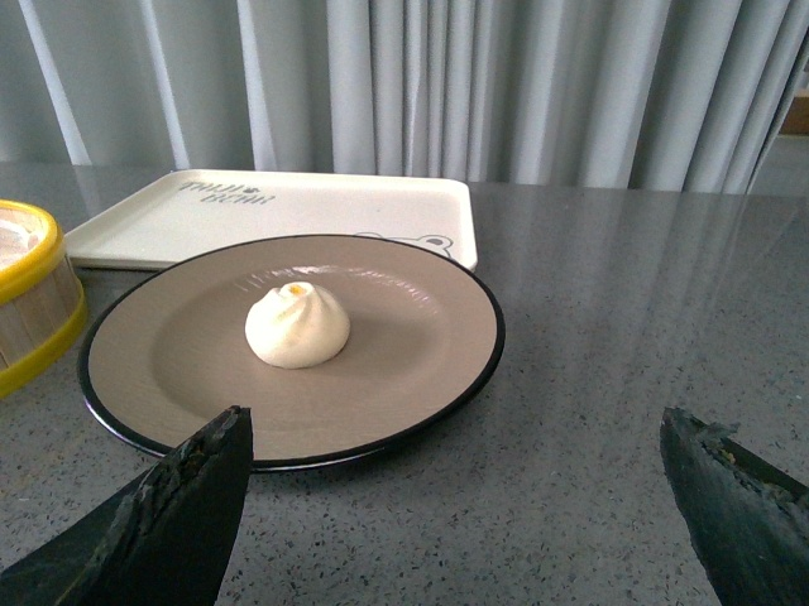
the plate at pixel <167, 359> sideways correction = left by 13.8 centimeters
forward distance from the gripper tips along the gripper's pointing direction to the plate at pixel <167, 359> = 14.8 centimeters
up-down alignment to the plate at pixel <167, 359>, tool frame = down by 9.1 centimeters
